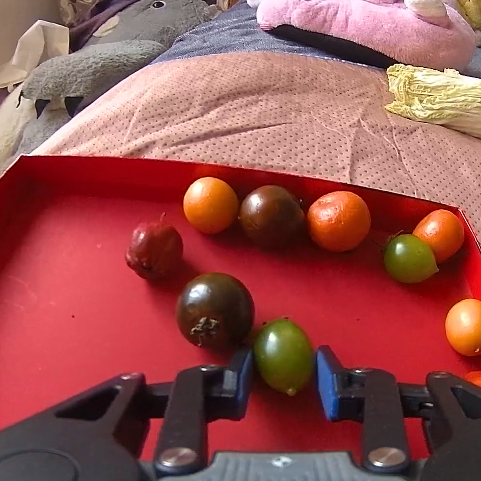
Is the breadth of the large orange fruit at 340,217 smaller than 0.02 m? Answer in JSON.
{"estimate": false}

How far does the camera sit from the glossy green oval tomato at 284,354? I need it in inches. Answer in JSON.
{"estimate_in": 5.5}

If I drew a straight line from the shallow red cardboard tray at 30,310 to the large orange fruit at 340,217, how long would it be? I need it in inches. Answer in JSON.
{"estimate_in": 7.5}

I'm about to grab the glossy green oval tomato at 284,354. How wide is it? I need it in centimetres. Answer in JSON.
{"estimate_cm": 2.9}

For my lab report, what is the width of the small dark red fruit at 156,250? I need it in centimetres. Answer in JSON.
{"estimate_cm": 3.2}

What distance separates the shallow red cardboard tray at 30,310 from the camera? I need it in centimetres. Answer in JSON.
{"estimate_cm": 16.4}

